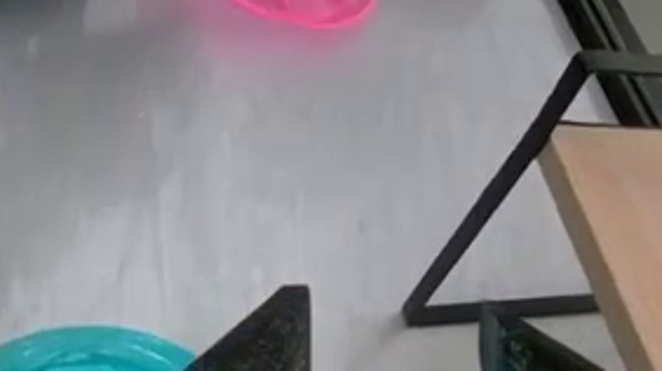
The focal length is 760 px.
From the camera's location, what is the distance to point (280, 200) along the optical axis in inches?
16.23

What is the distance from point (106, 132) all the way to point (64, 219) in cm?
5.9

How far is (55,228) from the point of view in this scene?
0.362 metres

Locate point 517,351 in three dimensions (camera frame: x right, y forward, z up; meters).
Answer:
(0.021, 0.087, -0.019)

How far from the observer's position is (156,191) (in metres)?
0.391

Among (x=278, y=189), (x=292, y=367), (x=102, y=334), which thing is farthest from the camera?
(x=278, y=189)

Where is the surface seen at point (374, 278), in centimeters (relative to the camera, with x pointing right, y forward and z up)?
(2.2, 40.2, -4.9)

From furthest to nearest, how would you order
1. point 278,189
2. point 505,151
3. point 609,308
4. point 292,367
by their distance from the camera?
point 505,151 > point 278,189 > point 609,308 > point 292,367

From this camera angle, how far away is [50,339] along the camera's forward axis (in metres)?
0.322

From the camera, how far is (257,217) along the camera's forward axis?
15.80 inches

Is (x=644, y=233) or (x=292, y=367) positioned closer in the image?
(x=292, y=367)

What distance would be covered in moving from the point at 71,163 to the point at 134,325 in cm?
9.5

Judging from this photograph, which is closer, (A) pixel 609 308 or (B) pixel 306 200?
(A) pixel 609 308

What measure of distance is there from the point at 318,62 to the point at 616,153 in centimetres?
23.6

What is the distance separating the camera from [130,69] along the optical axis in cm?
43.3

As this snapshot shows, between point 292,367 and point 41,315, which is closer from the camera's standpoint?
point 292,367

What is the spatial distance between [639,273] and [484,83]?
282mm

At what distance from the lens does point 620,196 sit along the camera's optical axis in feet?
0.901

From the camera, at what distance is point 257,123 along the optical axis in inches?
17.22

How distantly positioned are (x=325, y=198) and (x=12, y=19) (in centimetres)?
20.5

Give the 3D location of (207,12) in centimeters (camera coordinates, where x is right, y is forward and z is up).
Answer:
(-7.8, 47.7, 10.9)

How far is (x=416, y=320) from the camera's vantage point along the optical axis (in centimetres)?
39.0
